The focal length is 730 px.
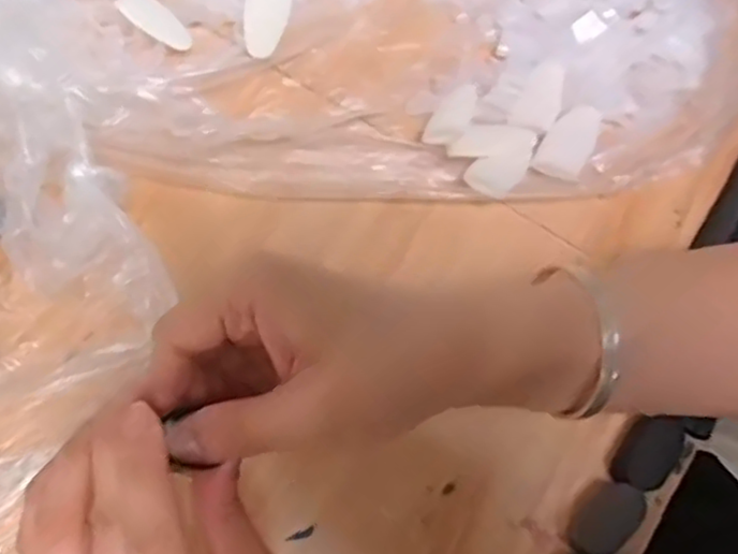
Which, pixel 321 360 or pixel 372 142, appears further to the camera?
pixel 372 142

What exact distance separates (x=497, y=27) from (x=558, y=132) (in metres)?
0.07

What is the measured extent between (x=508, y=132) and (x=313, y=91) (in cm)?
10.8

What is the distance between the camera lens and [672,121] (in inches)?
16.75

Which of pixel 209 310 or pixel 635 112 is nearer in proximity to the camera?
pixel 209 310

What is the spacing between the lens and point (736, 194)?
42.4 centimetres

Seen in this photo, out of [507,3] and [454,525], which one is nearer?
[454,525]

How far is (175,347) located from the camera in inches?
9.51

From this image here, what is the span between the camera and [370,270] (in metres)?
0.40

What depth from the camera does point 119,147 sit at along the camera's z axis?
1.186ft

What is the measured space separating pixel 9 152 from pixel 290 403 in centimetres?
20.6

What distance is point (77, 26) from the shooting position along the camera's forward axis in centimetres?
38.2

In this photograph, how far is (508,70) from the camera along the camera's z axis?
0.42m

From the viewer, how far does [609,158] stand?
0.41 metres

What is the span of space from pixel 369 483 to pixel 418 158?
171mm

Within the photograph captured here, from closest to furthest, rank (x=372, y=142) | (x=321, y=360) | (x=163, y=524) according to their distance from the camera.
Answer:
(x=163, y=524)
(x=321, y=360)
(x=372, y=142)

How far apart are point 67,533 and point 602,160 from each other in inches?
12.66

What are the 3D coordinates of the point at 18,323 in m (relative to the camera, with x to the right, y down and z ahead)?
(-0.182, 0.024, 0.355)

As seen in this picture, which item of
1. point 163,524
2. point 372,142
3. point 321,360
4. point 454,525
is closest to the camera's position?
point 163,524

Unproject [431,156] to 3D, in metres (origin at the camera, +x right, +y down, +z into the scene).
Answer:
(0.031, -0.065, 0.401)

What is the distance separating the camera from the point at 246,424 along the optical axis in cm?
23.0

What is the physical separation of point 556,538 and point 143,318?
224 mm

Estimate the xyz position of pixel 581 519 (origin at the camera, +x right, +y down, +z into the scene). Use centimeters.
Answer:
(9.8, 11.5, 37.1)
